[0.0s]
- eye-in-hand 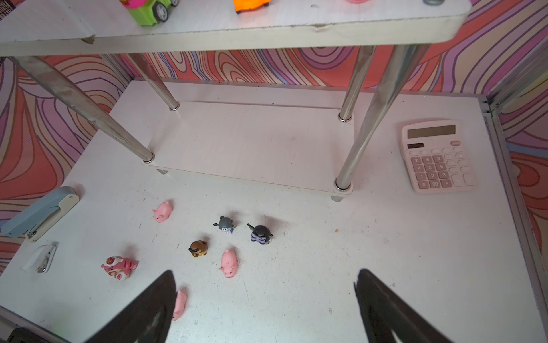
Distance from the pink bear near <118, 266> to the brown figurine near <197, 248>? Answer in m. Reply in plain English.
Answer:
The pink bear near <118, 266> lies at a distance from the brown figurine near <197, 248> of about 0.172 m.
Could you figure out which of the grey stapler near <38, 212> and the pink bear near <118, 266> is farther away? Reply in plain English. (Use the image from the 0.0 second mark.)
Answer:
Between the grey stapler near <38, 212> and the pink bear near <118, 266>, the more distant from the lens is the grey stapler.
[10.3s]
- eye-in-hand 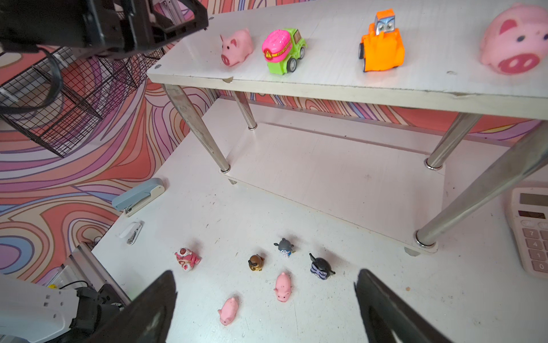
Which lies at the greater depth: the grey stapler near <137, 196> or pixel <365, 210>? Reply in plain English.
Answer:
As for the grey stapler near <137, 196> and pixel <365, 210>, the farther away is the grey stapler near <137, 196>.
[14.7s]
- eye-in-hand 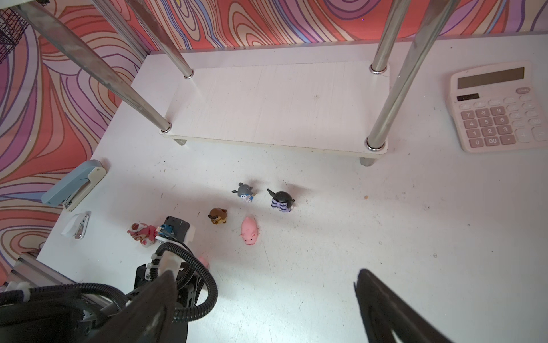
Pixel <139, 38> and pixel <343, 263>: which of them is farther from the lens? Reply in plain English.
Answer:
When pixel <139, 38> and pixel <343, 263> are compared by camera distance, the farther is pixel <139, 38>.
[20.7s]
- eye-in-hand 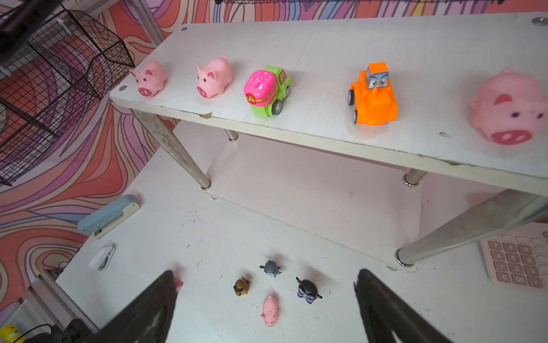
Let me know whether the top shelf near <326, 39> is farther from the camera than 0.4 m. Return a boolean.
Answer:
False
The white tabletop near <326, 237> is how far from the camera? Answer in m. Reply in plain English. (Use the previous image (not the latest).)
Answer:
The depth at the white tabletop near <326, 237> is 0.362 m.
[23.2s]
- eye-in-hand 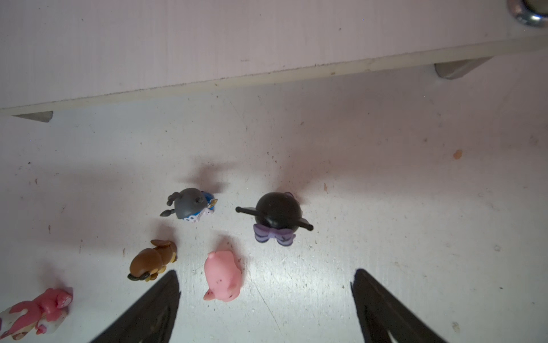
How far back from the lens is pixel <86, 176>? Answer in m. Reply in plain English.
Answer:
Measured from the camera, pixel <86, 176> is 0.248 m away.
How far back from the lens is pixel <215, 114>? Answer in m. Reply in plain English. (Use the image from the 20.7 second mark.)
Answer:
The picture puts pixel <215, 114> at a depth of 0.220 m.
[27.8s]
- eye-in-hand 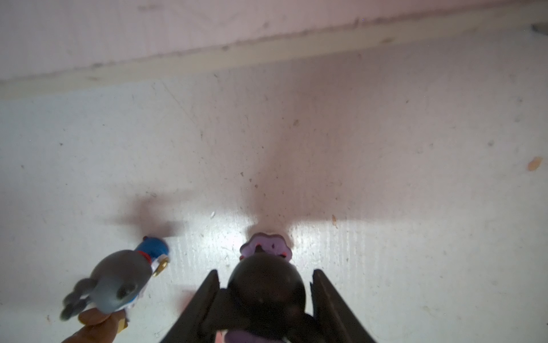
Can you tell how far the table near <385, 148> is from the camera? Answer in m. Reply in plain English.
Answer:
Looking through the camera, the table near <385, 148> is about 0.110 m away.
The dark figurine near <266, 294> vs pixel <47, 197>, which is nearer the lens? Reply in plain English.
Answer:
In the comparison between the dark figurine near <266, 294> and pixel <47, 197>, the closer to the camera is the dark figurine near <266, 294>.
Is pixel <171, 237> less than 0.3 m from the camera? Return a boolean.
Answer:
True
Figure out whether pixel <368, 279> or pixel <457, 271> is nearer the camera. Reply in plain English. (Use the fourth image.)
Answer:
Between pixel <368, 279> and pixel <457, 271>, the nearer to the camera turns out to be pixel <368, 279>.
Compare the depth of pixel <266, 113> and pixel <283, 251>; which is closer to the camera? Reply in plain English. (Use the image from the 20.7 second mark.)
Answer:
Of pixel <266, 113> and pixel <283, 251>, the one in front from the camera's view is pixel <266, 113>.
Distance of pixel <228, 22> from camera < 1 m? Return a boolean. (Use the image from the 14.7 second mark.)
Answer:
True
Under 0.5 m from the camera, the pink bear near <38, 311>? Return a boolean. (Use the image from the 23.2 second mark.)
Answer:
True
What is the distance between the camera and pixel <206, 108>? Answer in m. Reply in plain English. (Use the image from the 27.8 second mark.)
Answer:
By my estimate, pixel <206, 108> is 0.113 m from the camera.
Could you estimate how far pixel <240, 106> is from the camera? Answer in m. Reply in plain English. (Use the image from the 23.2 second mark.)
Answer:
Pixel <240, 106> lies at roughly 0.204 m from the camera.
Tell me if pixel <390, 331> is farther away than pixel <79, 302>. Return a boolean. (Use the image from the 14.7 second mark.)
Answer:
False
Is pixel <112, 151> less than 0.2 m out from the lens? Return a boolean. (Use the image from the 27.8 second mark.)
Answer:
True
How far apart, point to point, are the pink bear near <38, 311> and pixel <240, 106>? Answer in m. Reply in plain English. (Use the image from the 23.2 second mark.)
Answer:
The straight-line distance between the pink bear near <38, 311> and pixel <240, 106> is 0.326 m.
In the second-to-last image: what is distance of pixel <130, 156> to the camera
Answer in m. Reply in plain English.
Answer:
The distance from the camera to pixel <130, 156> is 0.233 m.
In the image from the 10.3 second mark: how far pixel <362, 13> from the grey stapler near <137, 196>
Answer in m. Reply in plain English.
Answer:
Taking depth into account, pixel <362, 13> and the grey stapler near <137, 196> are 0.701 m apart.
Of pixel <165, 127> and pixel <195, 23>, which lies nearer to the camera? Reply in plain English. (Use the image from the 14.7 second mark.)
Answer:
Of pixel <165, 127> and pixel <195, 23>, the camera is closer to pixel <165, 127>.
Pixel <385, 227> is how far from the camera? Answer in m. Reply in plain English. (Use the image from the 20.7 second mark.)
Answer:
The picture puts pixel <385, 227> at a depth of 0.389 m.
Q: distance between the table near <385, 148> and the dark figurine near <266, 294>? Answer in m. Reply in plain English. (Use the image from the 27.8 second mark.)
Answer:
The distance from the table near <385, 148> to the dark figurine near <266, 294> is 0.096 m.
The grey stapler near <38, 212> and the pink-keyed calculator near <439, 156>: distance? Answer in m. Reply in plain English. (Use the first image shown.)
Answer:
Measured point to point, the grey stapler near <38, 212> and the pink-keyed calculator near <439, 156> are 0.974 m apart.
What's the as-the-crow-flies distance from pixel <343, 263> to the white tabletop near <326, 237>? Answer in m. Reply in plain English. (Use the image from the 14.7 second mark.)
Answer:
Pixel <343, 263> and the white tabletop near <326, 237> sit about 0.048 m from each other.
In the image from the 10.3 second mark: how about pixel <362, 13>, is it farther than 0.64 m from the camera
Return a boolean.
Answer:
False
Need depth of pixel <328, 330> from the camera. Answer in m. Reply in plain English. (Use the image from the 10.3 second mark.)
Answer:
The camera is separated from pixel <328, 330> by 0.361 m.
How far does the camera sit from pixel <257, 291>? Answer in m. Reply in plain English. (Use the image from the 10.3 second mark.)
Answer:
The estimated depth of pixel <257, 291> from the camera is 0.425 m.
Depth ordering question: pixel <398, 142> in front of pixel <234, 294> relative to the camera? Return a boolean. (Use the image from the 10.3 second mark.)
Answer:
False
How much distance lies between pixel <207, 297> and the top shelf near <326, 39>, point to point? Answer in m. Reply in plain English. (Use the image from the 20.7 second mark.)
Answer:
The straight-line distance between pixel <207, 297> and the top shelf near <326, 39> is 0.521 m.
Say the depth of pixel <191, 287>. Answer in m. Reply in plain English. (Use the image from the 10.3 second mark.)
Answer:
The estimated depth of pixel <191, 287> from the camera is 0.466 m.
